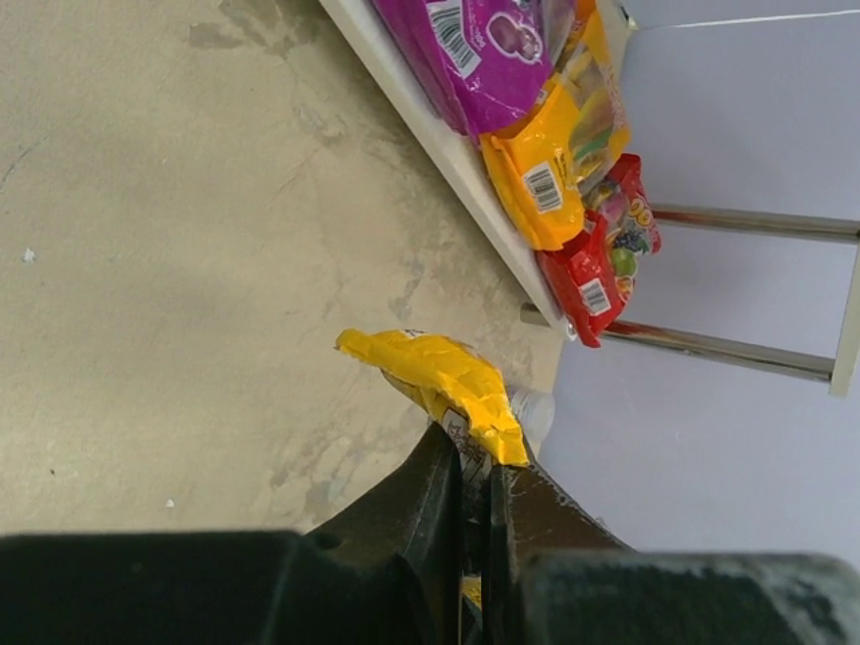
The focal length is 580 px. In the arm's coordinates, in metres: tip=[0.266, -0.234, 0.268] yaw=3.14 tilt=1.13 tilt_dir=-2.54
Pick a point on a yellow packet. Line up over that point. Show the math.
Yellow packet: at (441, 375)
Where the gripper would land: (23, 300)
Error right in the picture ≈ -0.021 m (measured in the arm's xy plane; from this camera angle, the point appears right of the landing spot)
Error up in the picture ≈ 0.022 m (measured in the arm's xy plane; from this camera angle, the point appears below the landing spot)
Picture right, in the arm's axes = (cos(yaw), sin(yaw)) = (cos(3.14), sin(3.14)) = (-1.000, 0.002)
Picture up, in the arm's axes = (-sin(yaw), cos(yaw)) = (-0.002, -1.000)
Move = error right × picture right + error up × picture up = -0.021 × (-1.000, 0.002) + 0.022 × (-0.002, -1.000) = (0.021, -0.022) m
Goal = tip + move = (0.266, -0.234) + (0.021, -0.022) = (0.287, -0.256) m
Distance to move = √(0.021² + (-0.022)²) = 0.030 m
Lined up before the move (within 0.02 m)? 0.030 ≥ 0.02, so no
